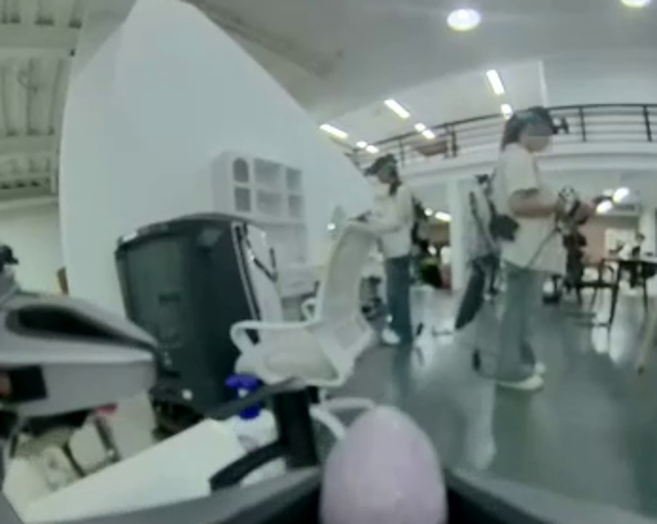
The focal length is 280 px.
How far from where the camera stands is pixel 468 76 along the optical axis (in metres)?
5.525

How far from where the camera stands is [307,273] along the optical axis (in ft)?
8.588

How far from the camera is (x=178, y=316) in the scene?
119.1 cm

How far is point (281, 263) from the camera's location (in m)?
3.060

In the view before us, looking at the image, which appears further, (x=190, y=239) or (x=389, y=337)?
(x=389, y=337)

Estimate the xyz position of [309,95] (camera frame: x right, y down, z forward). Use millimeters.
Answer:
(-575, -4177, 7047)

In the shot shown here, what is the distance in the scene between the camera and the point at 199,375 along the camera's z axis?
116.4 centimetres

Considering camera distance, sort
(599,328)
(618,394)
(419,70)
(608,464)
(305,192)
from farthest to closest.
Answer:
(419,70) → (305,192) → (599,328) → (618,394) → (608,464)

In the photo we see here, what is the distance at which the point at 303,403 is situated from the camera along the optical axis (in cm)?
25.3

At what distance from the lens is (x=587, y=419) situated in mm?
805

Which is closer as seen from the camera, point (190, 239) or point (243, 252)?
point (190, 239)

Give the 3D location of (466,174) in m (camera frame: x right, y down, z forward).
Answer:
(2.540, -1.759, 5.069)

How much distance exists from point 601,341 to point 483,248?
1.570 metres

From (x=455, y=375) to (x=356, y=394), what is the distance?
63.4cm

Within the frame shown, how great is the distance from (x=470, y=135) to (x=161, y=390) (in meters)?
6.428

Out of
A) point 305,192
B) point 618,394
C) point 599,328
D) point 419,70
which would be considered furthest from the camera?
point 419,70

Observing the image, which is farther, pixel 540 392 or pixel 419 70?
pixel 419 70

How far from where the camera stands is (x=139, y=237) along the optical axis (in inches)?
47.06

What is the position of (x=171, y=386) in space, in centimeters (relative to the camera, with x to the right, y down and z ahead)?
(-77.7, 55.5, 123.3)

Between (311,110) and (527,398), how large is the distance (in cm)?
777.2

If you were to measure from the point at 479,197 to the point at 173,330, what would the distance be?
162.5cm

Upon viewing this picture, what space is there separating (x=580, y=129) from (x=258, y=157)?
522.9 cm

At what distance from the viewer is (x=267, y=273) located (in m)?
1.588
